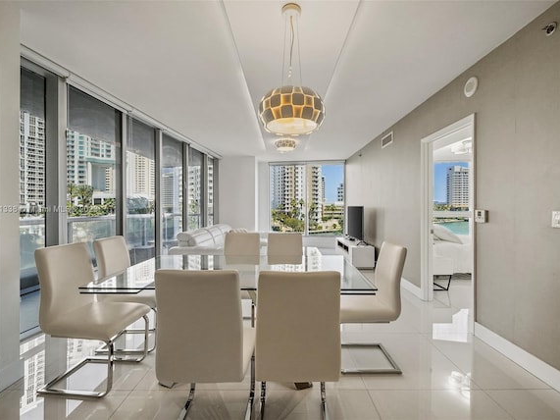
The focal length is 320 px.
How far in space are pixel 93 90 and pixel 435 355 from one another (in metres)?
4.22

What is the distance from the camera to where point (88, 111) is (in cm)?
359

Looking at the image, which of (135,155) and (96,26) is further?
(135,155)

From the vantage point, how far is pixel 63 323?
2.07m

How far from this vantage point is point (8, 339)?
2143 mm

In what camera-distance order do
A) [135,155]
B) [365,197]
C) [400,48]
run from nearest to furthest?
[400,48] → [135,155] → [365,197]

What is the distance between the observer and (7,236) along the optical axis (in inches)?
84.4

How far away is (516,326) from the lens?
95.7 inches

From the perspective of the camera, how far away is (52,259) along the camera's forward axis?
213 cm

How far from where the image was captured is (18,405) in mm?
1944

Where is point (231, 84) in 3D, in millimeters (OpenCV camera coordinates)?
(-520, -1357, 3467)

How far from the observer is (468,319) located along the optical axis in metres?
3.38

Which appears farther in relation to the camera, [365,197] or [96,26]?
[365,197]

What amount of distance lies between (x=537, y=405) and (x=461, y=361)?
1.94ft

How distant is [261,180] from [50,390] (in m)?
7.50

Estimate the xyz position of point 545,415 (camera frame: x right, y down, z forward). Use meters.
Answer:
(1.53, 1.18, 1.80)

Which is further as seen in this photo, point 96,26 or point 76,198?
point 76,198

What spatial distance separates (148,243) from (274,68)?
329 centimetres

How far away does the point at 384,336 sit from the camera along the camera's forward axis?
297 centimetres

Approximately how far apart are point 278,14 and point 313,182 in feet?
23.4

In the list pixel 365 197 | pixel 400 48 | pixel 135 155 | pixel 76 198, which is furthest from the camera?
pixel 365 197

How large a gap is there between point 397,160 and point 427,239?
1.50 metres

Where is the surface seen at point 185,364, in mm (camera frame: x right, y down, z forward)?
(-462, 760, 1576)
